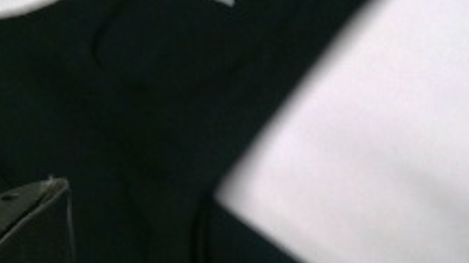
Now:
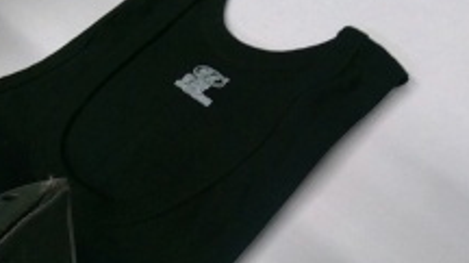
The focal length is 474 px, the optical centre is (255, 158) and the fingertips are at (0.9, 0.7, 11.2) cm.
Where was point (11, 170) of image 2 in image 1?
[50, 76]
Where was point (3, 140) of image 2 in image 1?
[36, 55]
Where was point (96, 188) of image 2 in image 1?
[130, 81]
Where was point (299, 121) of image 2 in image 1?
out of view
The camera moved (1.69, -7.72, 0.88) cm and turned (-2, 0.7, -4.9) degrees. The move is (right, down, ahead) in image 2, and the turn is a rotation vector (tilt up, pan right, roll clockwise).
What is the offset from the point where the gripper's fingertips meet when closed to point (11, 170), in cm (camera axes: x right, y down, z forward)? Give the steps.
In image 1: (50, 76)
Lens distortion: small
Without the rotation = (50, 76) rotated by (2, -0.7, 4.9) degrees = (50, 41)
Disparity in y = 41 - 170 = -129 px
Pixels from centre = 41 - 158 = -117 px
Depth = (focal length · move down - pixels from centre · move ahead) / disparity = (474 · (-7.72) - (-117) · 0.88) / (-129) = (-3659.28 - (-102.96)) / (-129) = -3556.32 / (-129) = 27.6 cm
Right of the camera = (x - centre x) · depth / focal length = (11 - 255) · 27.6 / 474 = -14.2 cm
Down from the camera = (y - centre y) · depth / focal length = (170 - 158) · 27.6 / 474 = 0.7 cm
From the fingertips = (right, down, depth) - fingertips = (-14.2, 0.7, 27.6) - (0.9, 0.7, 11.2) = (-15.1, 0.0, 16.4) cm
Would closing now pinch that exact spot? no
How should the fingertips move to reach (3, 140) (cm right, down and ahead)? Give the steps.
In image 1: (36, 55)
Lens distortion: small
Without the rotation = (36, 55) rotated by (2, -0.7, 4.9) degrees = (37, 18)
Disparity in y = 18 - 140 = -122 px
Pixels from centre = 18 - 158 = -140 px
Depth = (focal length · move down - pixels from centre · move ahead) / disparity = (474 · (-7.72) - (-140) · 0.88) / (-122) = (-3659.28 - (-123.2)) / (-122) = -3536.08 / (-122) = 29.0 cm
Right of the camera ≈ -15.6 cm
Down from the camera ≈ -1.1 cm
From the fingertips = (right, down, depth) - fingertips = (-15.6, -1.1, 29.0) - (0.9, 0.7, 11.2) = (-16.5, -1.8, 17.8) cm
Would closing now pinch that exact spot? no
